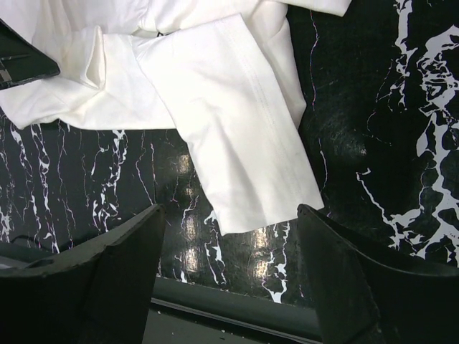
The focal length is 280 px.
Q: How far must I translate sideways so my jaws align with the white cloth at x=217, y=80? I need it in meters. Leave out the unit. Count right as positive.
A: -0.010
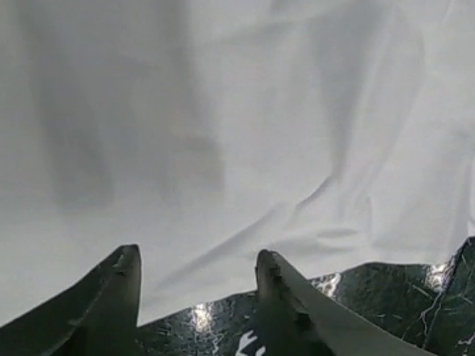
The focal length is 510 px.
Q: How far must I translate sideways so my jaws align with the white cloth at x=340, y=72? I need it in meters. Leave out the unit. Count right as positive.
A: +0.043
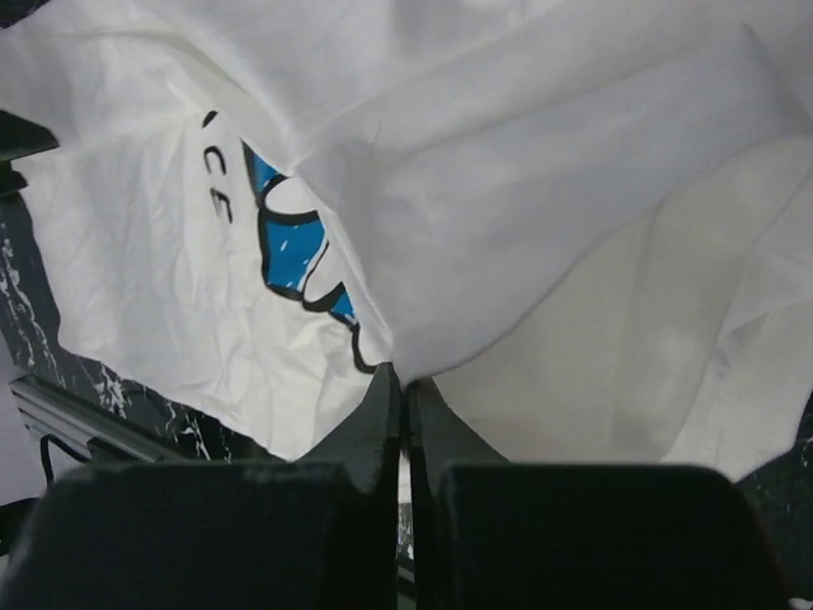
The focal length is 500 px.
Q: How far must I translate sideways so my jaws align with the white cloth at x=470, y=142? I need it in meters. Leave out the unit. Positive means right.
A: +0.029
